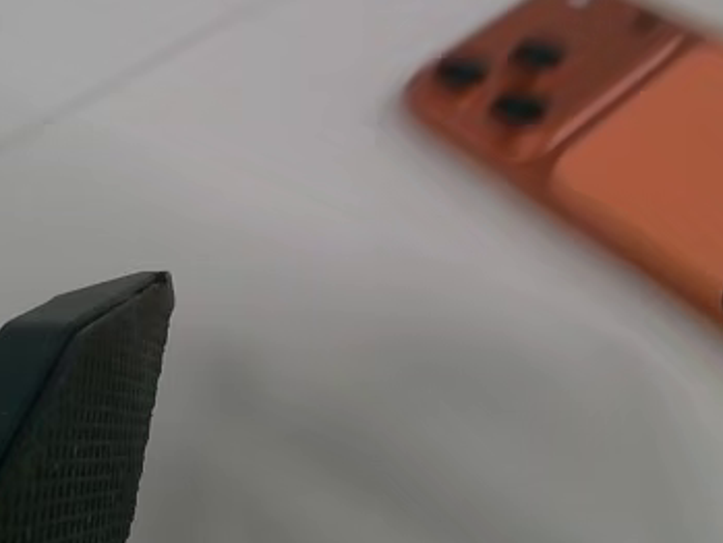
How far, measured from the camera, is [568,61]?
20.7 centimetres

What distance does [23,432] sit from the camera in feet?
0.21

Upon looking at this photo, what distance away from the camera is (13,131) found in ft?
0.72

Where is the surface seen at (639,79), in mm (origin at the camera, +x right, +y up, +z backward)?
(70, 49, -202)

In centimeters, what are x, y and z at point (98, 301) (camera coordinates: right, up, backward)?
(-2.7, -0.3, -8.5)

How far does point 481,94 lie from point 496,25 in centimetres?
2.8

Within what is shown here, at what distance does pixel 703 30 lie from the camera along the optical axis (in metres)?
0.22

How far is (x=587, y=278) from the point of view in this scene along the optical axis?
176 mm

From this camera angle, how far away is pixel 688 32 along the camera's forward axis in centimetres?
21.2

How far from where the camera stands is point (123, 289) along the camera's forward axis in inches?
3.57

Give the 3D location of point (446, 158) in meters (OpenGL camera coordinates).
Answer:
(0.022, 0.029, -0.205)

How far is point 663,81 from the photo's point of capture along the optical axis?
20.3cm

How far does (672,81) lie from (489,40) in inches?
1.89

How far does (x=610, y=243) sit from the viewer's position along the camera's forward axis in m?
0.18
